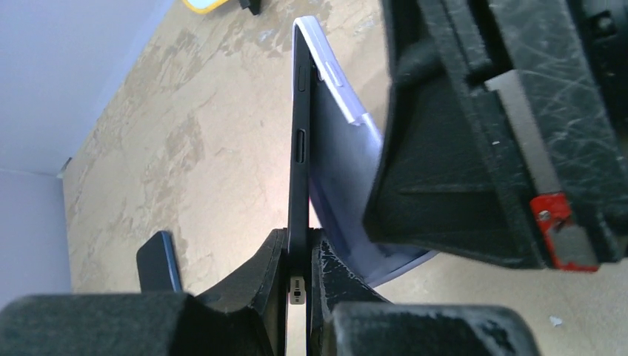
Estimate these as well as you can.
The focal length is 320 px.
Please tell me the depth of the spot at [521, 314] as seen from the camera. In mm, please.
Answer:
Looks like 185 millimeters.
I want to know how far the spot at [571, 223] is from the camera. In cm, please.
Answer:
Roughly 6.7 centimeters.
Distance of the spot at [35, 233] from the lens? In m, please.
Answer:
Approximately 0.584 meters.
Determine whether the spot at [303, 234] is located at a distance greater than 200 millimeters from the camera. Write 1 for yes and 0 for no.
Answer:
0
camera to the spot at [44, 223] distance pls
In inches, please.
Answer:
About 23.9 inches.
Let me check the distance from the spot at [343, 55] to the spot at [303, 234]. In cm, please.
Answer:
Roughly 22.5 centimeters in a straight line.
